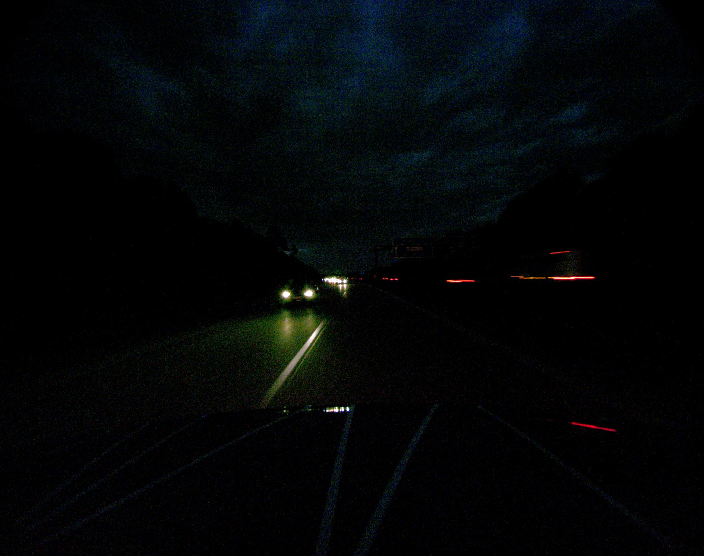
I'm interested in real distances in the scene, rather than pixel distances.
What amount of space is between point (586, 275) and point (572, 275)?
1.06 m

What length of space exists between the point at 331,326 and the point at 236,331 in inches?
127

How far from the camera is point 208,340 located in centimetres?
716

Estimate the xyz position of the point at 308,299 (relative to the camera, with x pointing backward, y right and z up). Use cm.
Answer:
(-1482, -271, -111)

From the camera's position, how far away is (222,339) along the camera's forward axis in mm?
7282

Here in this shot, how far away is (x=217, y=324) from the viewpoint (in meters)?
9.94

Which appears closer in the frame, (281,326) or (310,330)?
(310,330)

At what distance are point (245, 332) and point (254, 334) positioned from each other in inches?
25.4

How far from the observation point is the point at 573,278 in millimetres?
25815

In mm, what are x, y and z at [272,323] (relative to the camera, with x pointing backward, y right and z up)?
(-9600, -3141, -1670)

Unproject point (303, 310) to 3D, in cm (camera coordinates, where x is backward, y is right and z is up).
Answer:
(-1302, -263, -160)

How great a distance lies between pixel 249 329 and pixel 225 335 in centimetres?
86

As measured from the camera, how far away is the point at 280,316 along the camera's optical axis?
11.6 m

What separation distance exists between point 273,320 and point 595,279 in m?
32.4

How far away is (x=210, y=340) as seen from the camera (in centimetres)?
719

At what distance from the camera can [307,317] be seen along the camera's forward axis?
10759mm

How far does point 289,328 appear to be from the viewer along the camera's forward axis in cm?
853

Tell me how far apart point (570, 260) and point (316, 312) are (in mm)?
28670

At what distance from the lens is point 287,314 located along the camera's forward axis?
39.6ft
